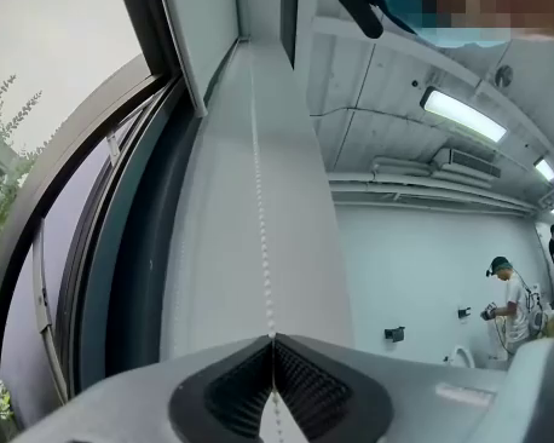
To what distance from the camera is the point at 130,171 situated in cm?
19.0

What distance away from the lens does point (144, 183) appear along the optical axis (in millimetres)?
225

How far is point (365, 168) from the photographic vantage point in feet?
6.82

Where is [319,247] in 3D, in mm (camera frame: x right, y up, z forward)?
(55, -33, 230)

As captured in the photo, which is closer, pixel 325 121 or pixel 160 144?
pixel 160 144

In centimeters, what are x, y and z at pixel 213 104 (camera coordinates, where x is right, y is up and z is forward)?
(-14.8, 29.0, 40.4)

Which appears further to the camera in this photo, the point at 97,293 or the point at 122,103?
the point at 122,103

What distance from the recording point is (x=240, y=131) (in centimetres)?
34.6

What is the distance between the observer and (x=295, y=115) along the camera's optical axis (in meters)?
0.37

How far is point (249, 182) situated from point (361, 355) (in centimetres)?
26.0

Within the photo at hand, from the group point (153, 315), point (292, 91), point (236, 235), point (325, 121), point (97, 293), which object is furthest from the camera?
point (325, 121)

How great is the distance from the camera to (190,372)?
2.06 inches

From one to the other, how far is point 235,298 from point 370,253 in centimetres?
197.4

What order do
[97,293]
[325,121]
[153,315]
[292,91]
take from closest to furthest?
[97,293], [153,315], [292,91], [325,121]

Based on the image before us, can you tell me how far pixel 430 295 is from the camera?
1.61 m

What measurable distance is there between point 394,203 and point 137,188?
8.294ft

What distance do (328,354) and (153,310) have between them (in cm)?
19.4

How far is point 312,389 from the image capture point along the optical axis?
60 mm

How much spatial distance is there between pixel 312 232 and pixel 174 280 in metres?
0.19

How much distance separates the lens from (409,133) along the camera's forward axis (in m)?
1.63

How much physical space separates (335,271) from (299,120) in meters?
0.31

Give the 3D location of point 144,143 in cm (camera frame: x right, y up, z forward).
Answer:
(-18.4, 11.8, 21.9)
